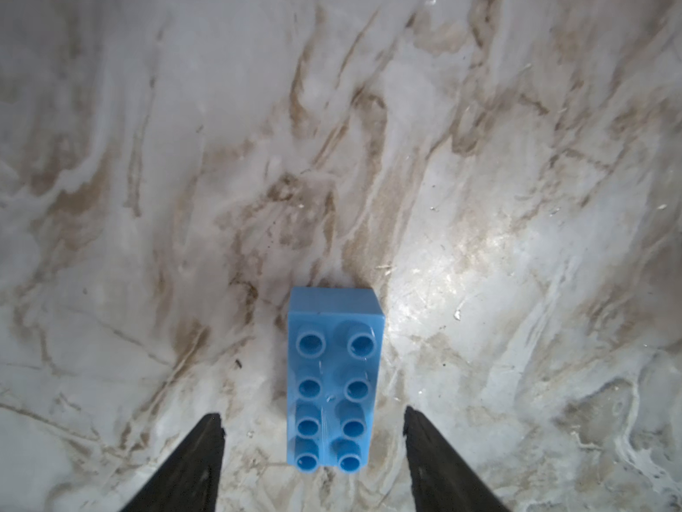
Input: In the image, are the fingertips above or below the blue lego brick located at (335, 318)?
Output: below
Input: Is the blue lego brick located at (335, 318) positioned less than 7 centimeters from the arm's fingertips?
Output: yes
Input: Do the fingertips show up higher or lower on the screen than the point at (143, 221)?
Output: lower
